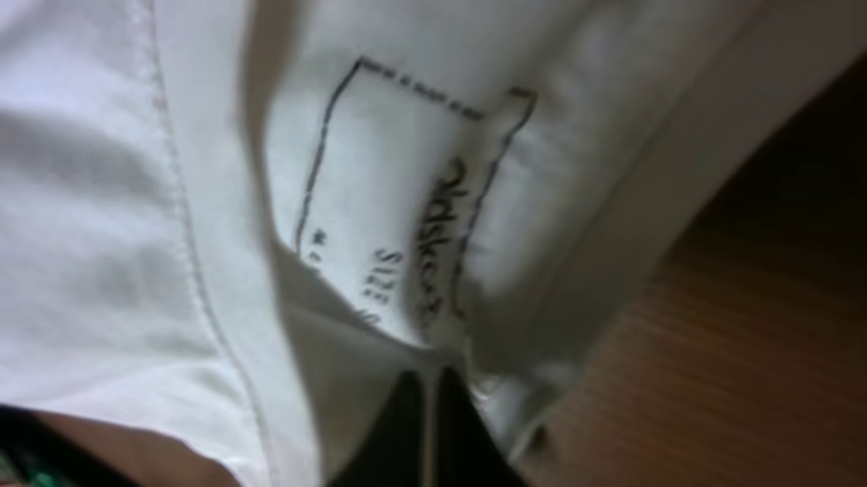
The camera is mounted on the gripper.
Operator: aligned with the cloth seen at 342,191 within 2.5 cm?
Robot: no
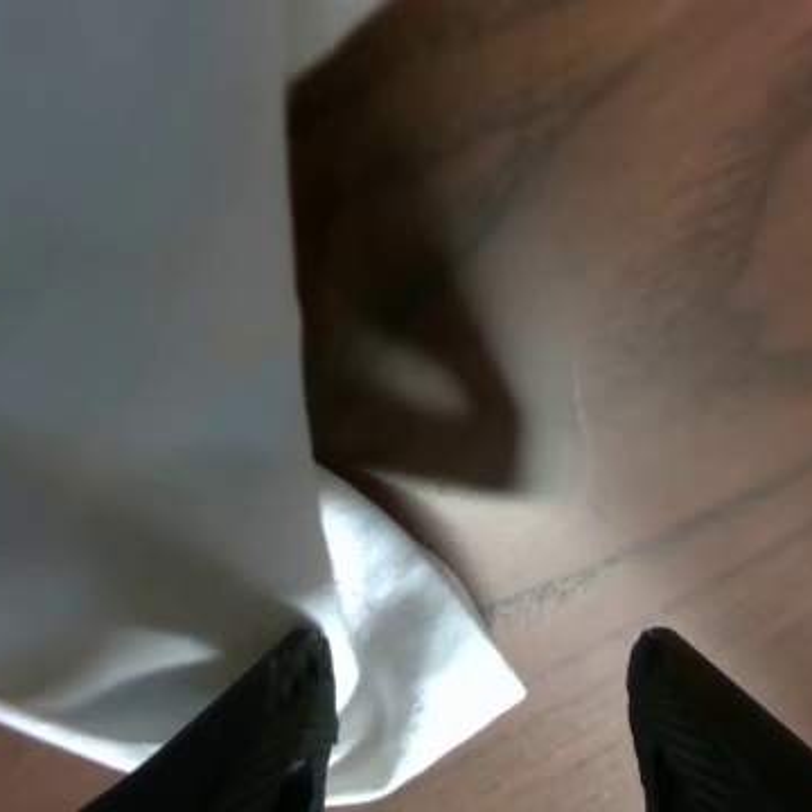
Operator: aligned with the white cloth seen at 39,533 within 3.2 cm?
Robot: no
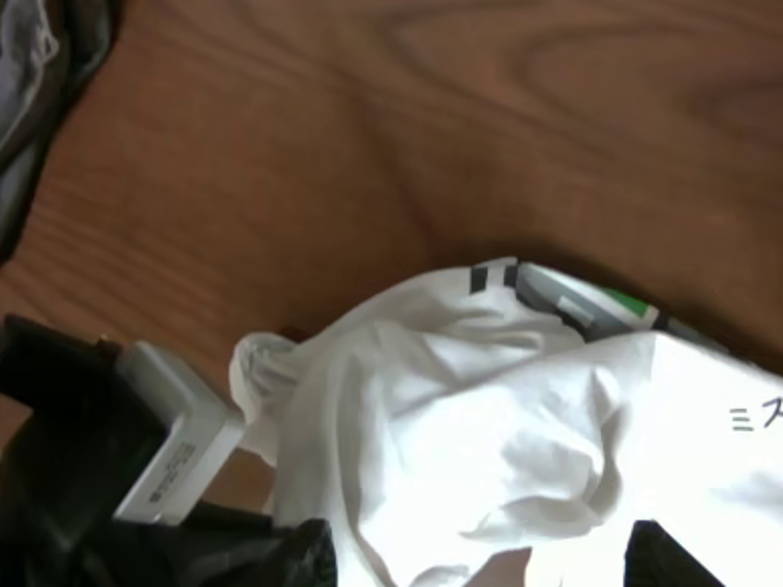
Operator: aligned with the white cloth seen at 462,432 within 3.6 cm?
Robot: no
